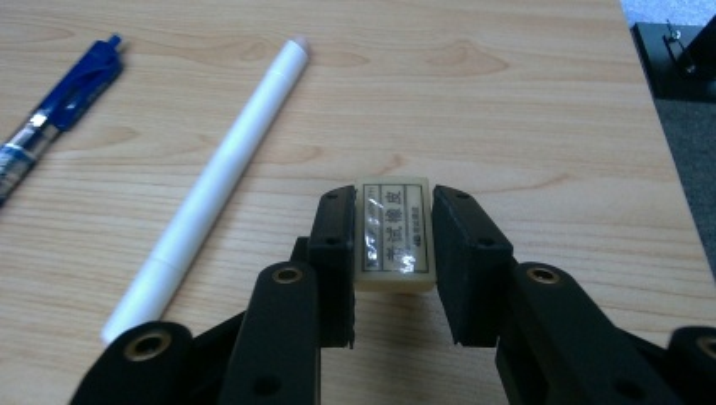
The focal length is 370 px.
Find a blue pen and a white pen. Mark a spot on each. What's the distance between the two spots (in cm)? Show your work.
Blue pen: pixel (95, 71), depth ≈ 17.1 cm
White pen: pixel (142, 304), depth ≈ 11.3 cm
Offset across the image ≈ 10.9 cm
Depth offset = 17.1 - 11.3 = 5.8 cm
Straight-line distance = sqrt(offset across the image^2 + depth offset^2) = sqrt(10.9^2 + 5.8^2) = 12.3 cm
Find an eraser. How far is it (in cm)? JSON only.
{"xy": [394, 269], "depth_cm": 9.4}
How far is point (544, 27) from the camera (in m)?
0.188
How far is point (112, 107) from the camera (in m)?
0.171
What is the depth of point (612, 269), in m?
0.125
